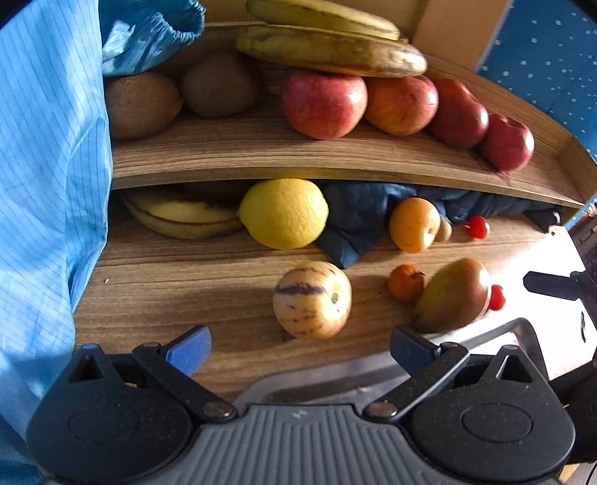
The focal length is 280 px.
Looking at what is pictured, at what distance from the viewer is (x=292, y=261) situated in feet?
0.724

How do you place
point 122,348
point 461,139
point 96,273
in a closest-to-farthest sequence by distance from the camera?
point 122,348, point 96,273, point 461,139

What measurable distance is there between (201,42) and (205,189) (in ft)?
0.398

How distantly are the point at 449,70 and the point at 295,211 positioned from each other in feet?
0.753

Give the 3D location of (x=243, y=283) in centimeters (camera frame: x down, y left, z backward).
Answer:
(3.0, 4.1, -20.3)

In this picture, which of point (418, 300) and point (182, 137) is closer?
point (182, 137)

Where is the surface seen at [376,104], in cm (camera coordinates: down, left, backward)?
(-11.2, -6.1, -20.0)

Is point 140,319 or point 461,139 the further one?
point 461,139

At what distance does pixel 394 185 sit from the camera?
0.703 feet

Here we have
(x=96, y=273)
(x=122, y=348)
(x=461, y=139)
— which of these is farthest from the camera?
(x=461, y=139)

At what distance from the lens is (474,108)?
20.1 cm

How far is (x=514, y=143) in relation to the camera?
20.7 centimetres

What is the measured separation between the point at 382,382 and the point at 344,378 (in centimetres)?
3.5

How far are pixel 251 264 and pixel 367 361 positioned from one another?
0.111m

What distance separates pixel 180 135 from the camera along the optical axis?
0.605ft

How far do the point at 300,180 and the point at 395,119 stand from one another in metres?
0.094

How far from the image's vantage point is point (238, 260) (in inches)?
8.39

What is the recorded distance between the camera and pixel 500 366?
6.3 cm

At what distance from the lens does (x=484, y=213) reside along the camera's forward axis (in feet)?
0.896

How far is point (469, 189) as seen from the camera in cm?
25.2

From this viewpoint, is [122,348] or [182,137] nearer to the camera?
[122,348]

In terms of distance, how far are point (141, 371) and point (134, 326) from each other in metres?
0.117

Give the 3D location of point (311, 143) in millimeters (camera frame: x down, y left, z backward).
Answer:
(-74, -10, -200)
